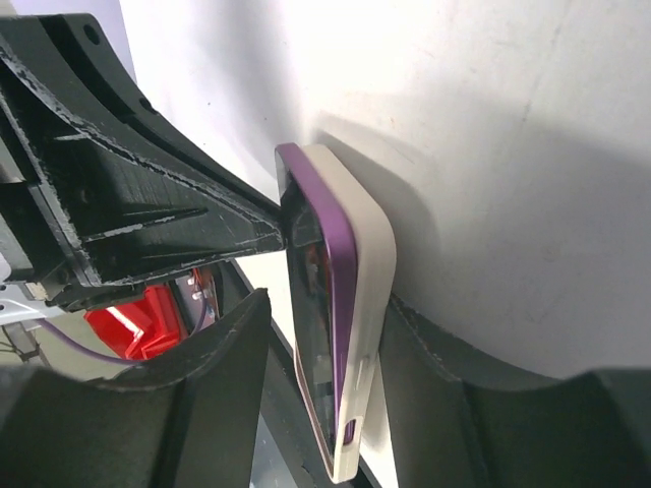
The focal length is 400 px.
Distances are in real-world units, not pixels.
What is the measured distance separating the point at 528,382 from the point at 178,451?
0.059 metres

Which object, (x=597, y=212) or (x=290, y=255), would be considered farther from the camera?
(x=290, y=255)

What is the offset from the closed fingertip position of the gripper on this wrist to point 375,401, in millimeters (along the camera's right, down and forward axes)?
(24, 52, 31)

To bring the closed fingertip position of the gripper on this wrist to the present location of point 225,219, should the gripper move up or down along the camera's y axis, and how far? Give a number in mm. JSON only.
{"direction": "up", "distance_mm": 30}

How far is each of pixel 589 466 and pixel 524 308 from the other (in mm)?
68

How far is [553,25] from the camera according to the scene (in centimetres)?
7.5

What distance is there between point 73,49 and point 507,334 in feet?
0.569

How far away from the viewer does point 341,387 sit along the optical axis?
0.463 ft

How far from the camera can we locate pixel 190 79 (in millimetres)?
312

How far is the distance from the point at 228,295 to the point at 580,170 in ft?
1.171

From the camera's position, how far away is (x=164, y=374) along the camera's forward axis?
7.2cm

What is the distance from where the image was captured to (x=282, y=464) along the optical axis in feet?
1.265

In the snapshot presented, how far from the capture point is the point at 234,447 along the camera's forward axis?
0.302ft

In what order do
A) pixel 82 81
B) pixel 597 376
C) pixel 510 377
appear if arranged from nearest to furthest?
pixel 597 376 → pixel 510 377 → pixel 82 81

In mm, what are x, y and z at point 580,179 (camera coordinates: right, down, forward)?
(50, -14, 78)

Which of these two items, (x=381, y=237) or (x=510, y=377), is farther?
(x=381, y=237)

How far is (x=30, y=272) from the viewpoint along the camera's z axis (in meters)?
0.147

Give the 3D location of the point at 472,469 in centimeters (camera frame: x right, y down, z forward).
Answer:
(2.2, 3.4, 6.0)

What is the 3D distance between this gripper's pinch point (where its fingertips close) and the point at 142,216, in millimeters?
80

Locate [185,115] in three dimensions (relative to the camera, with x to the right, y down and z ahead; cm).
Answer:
(-12.9, -12.3, 36.2)

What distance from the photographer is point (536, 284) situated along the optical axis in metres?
0.093

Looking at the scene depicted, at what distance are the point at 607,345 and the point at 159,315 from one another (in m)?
0.814

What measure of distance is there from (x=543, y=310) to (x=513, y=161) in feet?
0.118

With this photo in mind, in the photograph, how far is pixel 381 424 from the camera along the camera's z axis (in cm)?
18.3

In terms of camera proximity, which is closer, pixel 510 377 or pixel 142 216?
pixel 510 377

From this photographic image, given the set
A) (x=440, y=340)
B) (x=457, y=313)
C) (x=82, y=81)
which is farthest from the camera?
(x=82, y=81)

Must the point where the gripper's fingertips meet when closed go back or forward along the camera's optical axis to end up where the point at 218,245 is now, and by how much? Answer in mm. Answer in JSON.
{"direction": "forward", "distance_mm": 20}
